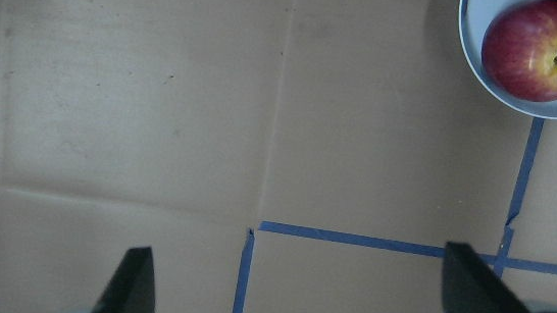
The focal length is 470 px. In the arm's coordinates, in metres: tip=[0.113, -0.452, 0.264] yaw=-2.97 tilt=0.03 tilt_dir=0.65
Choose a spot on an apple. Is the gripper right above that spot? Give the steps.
Apple: pixel (534, 44)
Going straight down, the gripper lands at: (283, 116)
Offset right in the image ≈ 0.181 m
Offset up in the image ≈ 0.063 m
Image right, in the arm's axes = (cos(yaw), sin(yaw)) = (cos(-2.97), sin(-2.97)) = (-0.985, -0.171)
Image up, in the arm's axes = (-sin(yaw), cos(yaw)) = (0.171, -0.985)
Move = offset right · image right + offset up · image up = 0.181 · (-0.985, -0.171) + 0.063 · (0.171, -0.985) = (-0.168, -0.093) m
Goal = tip + move = (0.113, -0.452) + (-0.168, -0.093) = (-0.055, -0.545) m
Length of the move = √((-0.168)² + (-0.093)²) = 0.192 m
Lined up (within 0.02 m)? 0.192 ≥ 0.02, so no
